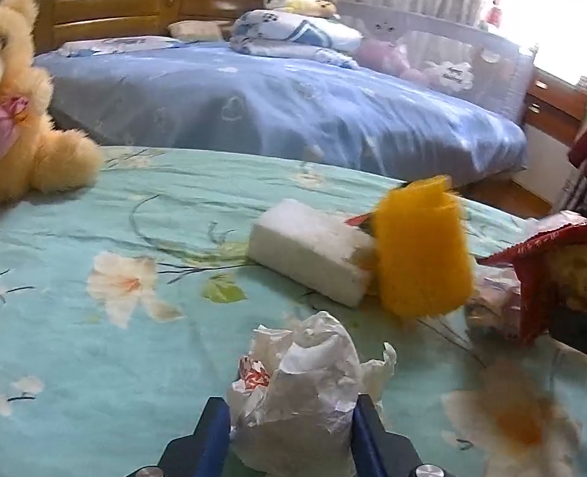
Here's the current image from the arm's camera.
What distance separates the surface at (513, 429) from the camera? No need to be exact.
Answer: 0.17 m
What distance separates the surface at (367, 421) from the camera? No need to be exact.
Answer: 0.10 m
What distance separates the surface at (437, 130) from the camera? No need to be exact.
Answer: 0.82 m
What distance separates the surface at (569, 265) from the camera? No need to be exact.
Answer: 0.17 m
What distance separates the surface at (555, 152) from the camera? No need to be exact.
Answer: 2.14 m
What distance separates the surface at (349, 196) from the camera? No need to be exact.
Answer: 0.39 m
